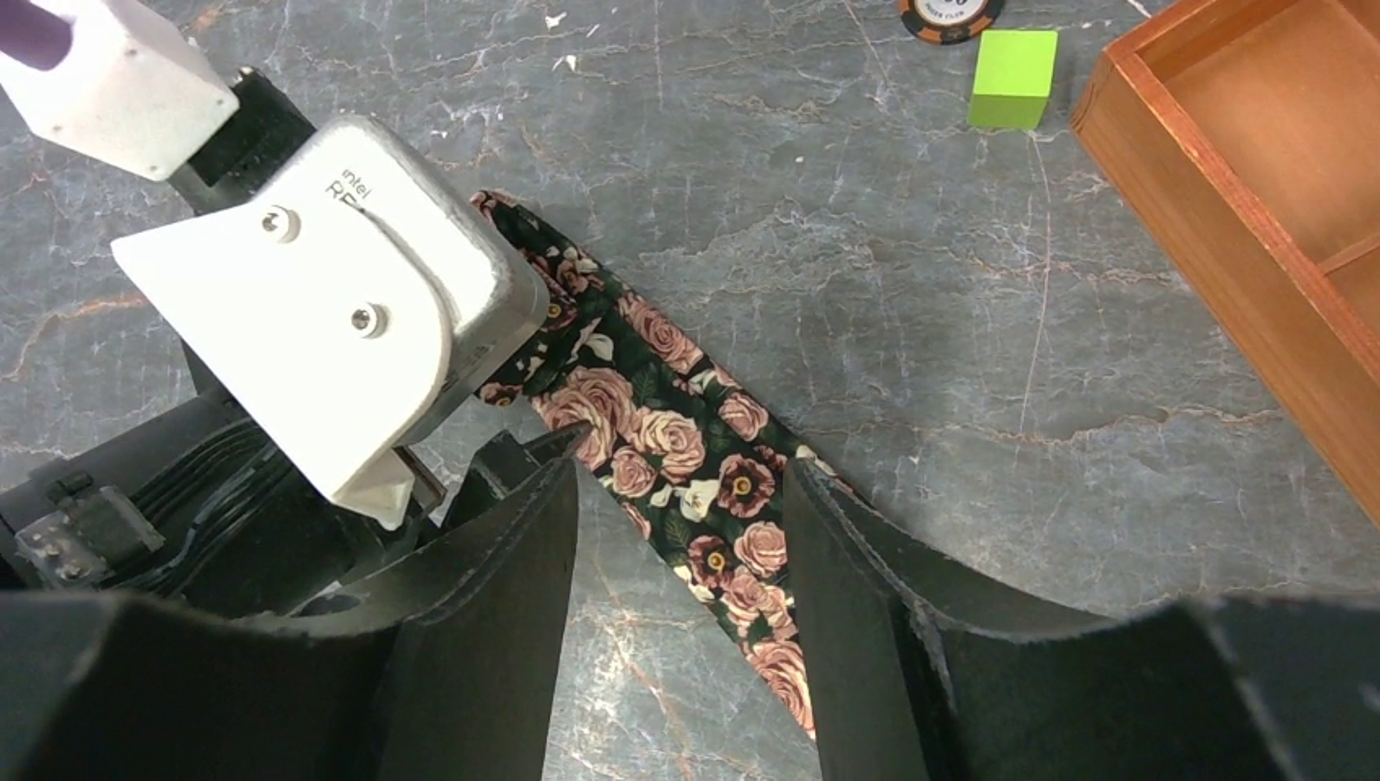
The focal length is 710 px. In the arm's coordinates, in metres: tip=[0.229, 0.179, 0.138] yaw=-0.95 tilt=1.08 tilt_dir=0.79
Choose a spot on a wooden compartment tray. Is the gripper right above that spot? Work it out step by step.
Wooden compartment tray: pixel (1229, 109)
Spot straight below the gripper: (782, 488)
Error right in the image ≈ 0.159 m
Error up in the image ≈ 0.127 m
Image right, in the arm's axes = (cos(yaw), sin(yaw)) = (cos(-0.95), sin(-0.95)) = (0.582, -0.813)
Image up, in the arm's axes = (-sin(yaw), cos(yaw)) = (0.813, 0.582)
Move = error right · image right + error up · image up = 0.159 · (0.582, -0.813) + 0.127 · (0.813, 0.582) = (0.196, -0.055) m
New position = tip + move = (0.229, 0.179) + (0.196, -0.055) = (0.425, 0.124) m
Distance to move = √(0.196² + (-0.055)²) = 0.204 m
Lined up (within 0.02 m)? 0.204 ≥ 0.02, so no
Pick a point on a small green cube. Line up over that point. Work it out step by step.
Small green cube: pixel (1013, 82)
Spot straight below the gripper: (782, 488)
Error right in the image ≈ 0.088 m
Error up in the image ≈ 0.137 m
Image right, in the arm's axes = (cos(yaw), sin(yaw)) = (cos(-0.95), sin(-0.95)) = (0.582, -0.813)
Image up, in the arm's axes = (-sin(yaw), cos(yaw)) = (0.813, 0.582)
Move = error right · image right + error up · image up = 0.088 · (0.582, -0.813) + 0.137 · (0.813, 0.582) = (0.163, 0.008) m
New position = tip + move = (0.229, 0.179) + (0.163, 0.008) = (0.392, 0.187) m
Distance to move = √(0.163² + 0.008²) = 0.163 m
Already lined up (within 0.02 m)? 0.163 ≥ 0.02, so no
